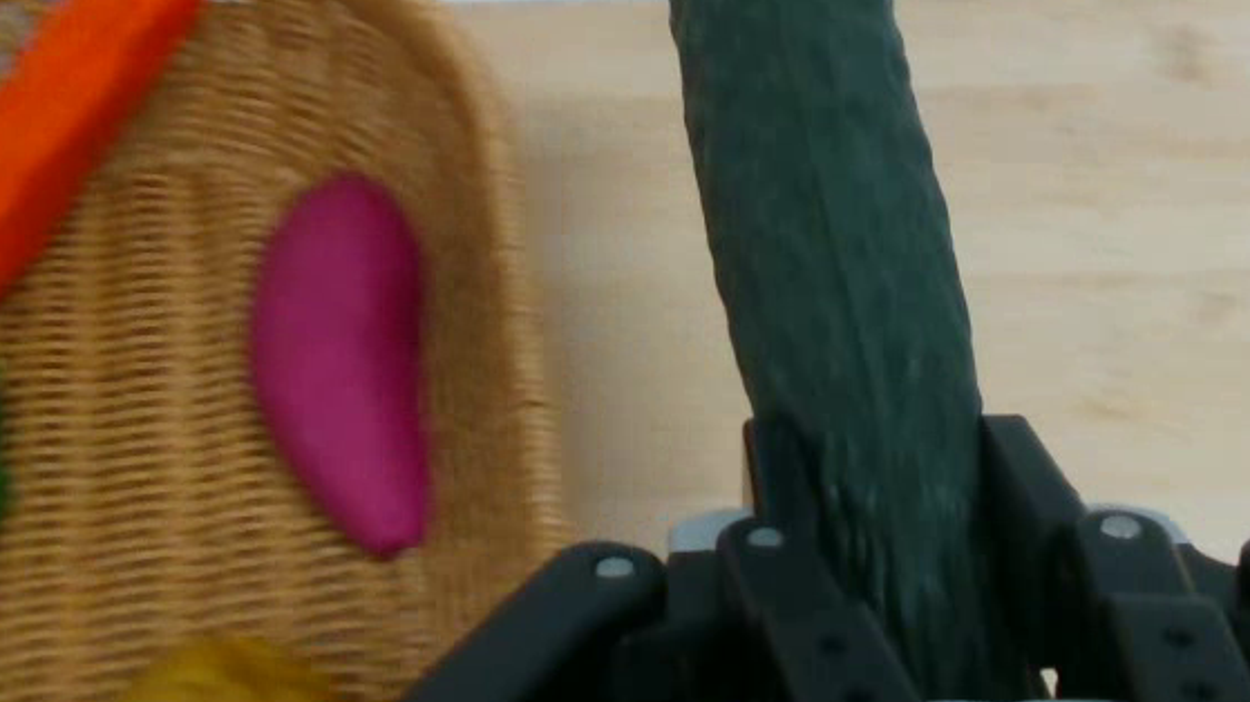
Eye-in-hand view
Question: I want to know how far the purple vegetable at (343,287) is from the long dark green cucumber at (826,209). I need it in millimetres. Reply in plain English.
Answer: Straight-line distance, the purple vegetable at (343,287) to the long dark green cucumber at (826,209): 215 mm.

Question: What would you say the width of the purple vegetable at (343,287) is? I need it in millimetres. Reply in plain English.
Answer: Measured across, the purple vegetable at (343,287) comes to 43 mm.

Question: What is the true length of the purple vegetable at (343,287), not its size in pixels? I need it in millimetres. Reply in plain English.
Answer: The maximum extent of the purple vegetable at (343,287) is roughly 103 mm.

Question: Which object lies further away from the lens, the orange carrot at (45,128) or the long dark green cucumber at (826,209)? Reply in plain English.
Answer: Of the orange carrot at (45,128) and the long dark green cucumber at (826,209), the more remote from the camera is the orange carrot.

